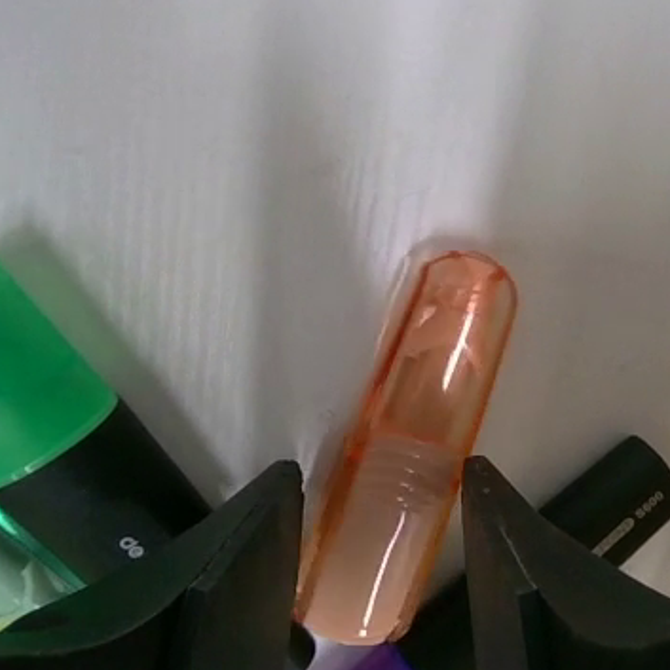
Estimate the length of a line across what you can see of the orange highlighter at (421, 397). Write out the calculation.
Real size ≈ 8.5 cm
Opposite edges: (340, 642), (470, 253)
Size in pixels = √((470 - 340)² + (642 - 253)²) = 410 px
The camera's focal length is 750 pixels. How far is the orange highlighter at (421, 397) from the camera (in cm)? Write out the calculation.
Distance = focal length × real size / size in pixels = 750 × 8.5 / 410 = 15.5 cm
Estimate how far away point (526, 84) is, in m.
0.14
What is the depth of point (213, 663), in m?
0.08
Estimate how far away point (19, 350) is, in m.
0.12
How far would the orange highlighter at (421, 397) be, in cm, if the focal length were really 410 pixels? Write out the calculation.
Distance = focal length × real size / size in pixels = 410 × 8.5 / 410 = 8.5 cm
